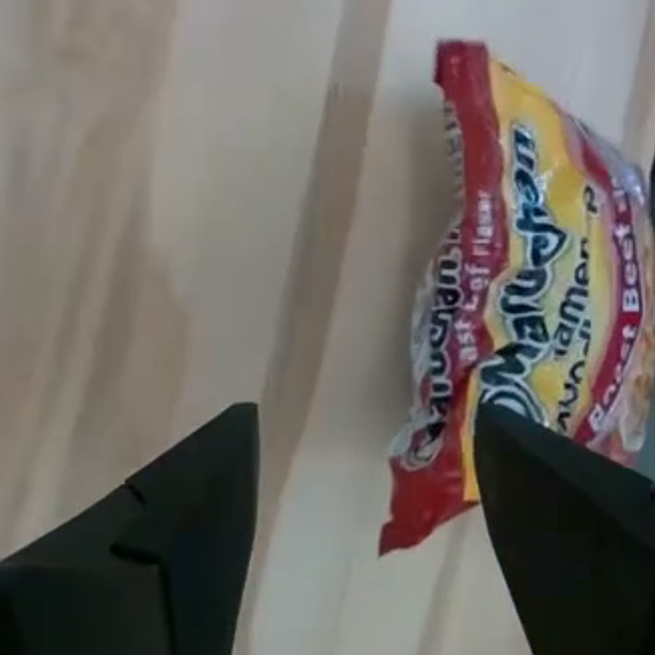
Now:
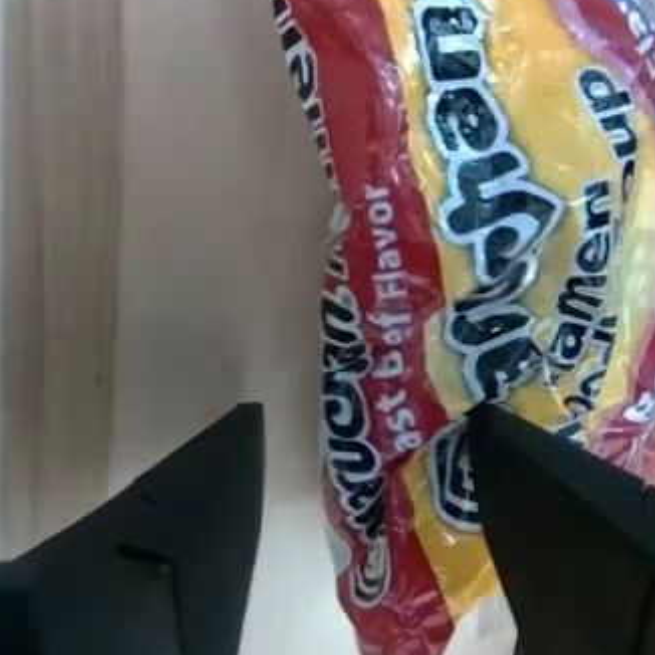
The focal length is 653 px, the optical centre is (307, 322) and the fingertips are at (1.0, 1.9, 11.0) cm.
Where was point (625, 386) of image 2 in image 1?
[590, 389]
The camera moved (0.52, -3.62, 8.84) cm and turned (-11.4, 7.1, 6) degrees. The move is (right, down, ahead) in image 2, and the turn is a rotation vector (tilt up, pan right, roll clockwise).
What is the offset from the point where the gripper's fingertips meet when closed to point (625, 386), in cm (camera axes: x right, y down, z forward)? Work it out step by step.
Same point in image 1: (590, 389)
Lens distortion: small
Without the rotation = (590, 389) rotated by (11.4, -7.1, -6) degrees = (498, 234)
Parallax in y = 234 - 386 = -152 px
Pixels from centre = 234 - 322 = -88 px
Depth = (focal length * move down - pixels from centre * move ahead) / parallax = (653 * (-3.62) - (-88) * 8.84) / (-152) = (-2363.86 - (-777.92)) / (-152) = -1585.94 / (-152) = 10.4 cm
Right of the camera = (x - centre x) * depth / focal length = (625 - 307) * 10.4 / 653 = 5.1 cm
Down from the camera = (y - centre y) * depth / focal length = (386 - 322) * 10.4 / 653 = 1.0 cm
Offset = (right, down, depth) - fingertips = (5.1, 1.0, 10.4) - (1.0, 1.9, 11.0) = (4.1, -0.9, -0.6) cm
Is that point where the fingertips would close? maybe
